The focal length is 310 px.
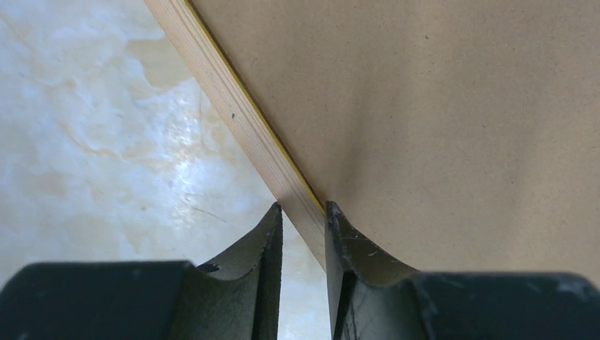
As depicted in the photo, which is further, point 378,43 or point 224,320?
point 378,43

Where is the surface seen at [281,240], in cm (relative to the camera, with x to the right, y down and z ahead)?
(-0.9, 2.8, 12.2)

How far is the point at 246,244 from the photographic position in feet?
0.303

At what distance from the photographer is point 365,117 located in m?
0.150

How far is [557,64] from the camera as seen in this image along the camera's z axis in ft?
0.467

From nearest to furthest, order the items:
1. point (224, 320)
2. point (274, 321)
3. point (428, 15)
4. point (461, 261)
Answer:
point (224, 320) → point (274, 321) → point (428, 15) → point (461, 261)

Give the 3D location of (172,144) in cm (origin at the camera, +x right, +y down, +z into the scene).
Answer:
(-7.0, -1.3, 16.2)

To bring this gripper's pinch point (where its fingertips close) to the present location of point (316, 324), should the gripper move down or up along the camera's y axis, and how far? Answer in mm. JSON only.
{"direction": "down", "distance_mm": 73}

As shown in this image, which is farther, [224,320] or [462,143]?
[462,143]

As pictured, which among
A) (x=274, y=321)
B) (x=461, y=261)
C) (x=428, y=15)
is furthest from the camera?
(x=461, y=261)

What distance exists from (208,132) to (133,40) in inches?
2.28

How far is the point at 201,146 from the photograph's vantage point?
0.161 meters

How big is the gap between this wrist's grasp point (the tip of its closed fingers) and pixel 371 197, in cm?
3.6

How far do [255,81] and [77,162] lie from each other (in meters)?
0.109

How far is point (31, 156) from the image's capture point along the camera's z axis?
16.5cm

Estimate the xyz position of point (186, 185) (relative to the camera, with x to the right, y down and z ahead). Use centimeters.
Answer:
(-6.5, 0.8, 16.6)

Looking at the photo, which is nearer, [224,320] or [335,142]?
[224,320]

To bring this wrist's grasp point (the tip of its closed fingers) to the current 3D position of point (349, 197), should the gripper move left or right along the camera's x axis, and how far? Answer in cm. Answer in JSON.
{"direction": "right", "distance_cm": 2.3}

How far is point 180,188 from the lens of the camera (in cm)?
16.6

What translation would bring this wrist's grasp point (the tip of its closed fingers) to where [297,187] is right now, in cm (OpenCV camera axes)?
(-0.4, -1.1, 0.6)

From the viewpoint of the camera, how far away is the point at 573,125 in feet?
0.484

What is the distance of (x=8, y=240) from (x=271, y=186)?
16.0 cm

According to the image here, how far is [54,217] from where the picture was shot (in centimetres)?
17.2

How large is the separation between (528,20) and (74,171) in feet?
0.792

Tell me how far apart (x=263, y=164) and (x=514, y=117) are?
0.410ft

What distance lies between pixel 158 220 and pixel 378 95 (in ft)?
0.447

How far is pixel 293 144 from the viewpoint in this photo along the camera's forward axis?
0.153 meters
